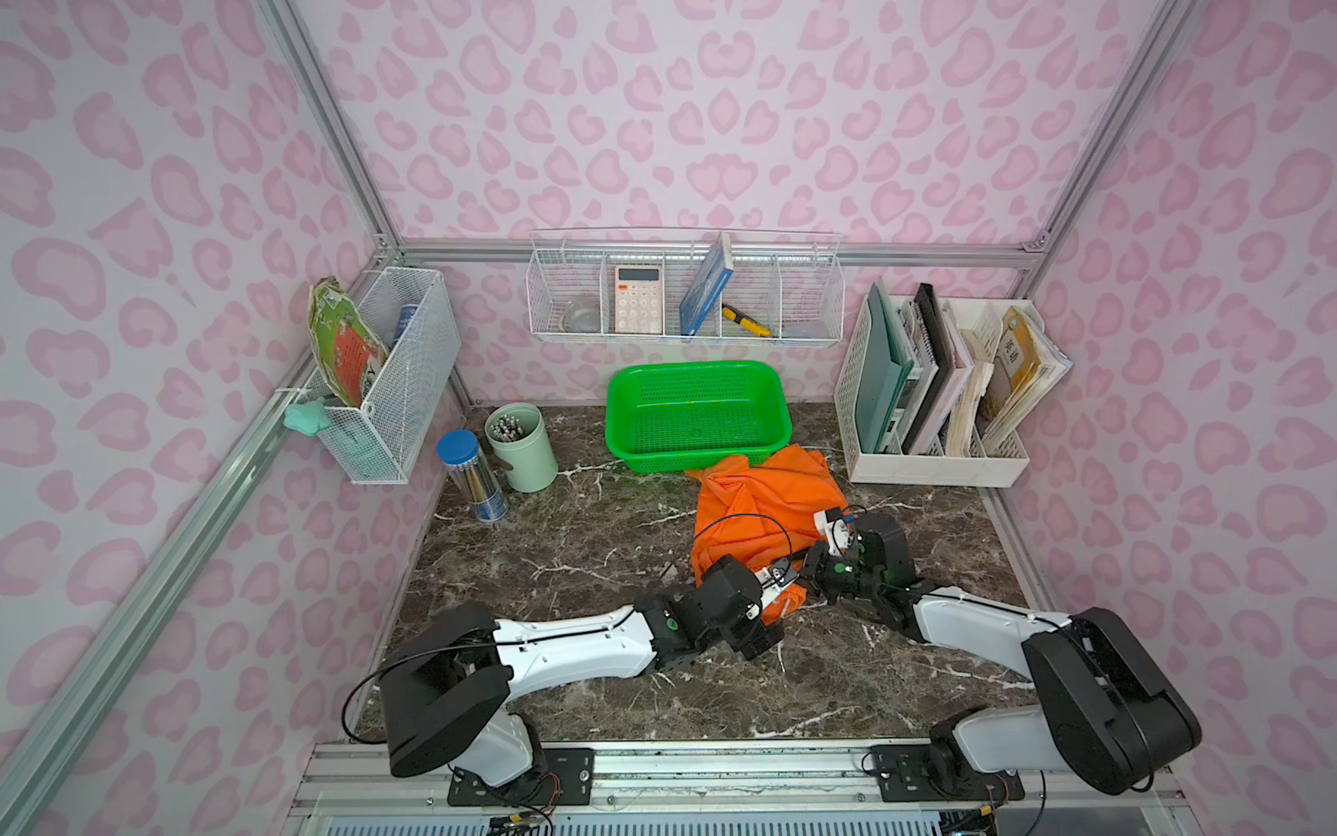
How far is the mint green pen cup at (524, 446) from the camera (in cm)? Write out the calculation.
Endpoints: (500, 457), (547, 434)
Actual span ≈ 10.3 cm
Span in pixels = √((547 - 500)² + (457 - 434)²) = 52 px
Focal length ≈ 520 px
Depth = focal length × actual span / span in pixels = 520 × 10.3 / 52 = 103.0 cm
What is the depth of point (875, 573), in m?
0.745
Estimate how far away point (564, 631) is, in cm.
50.9
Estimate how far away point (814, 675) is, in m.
0.841
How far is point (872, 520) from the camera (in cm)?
74.0
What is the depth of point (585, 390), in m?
1.253
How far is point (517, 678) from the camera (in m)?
0.447
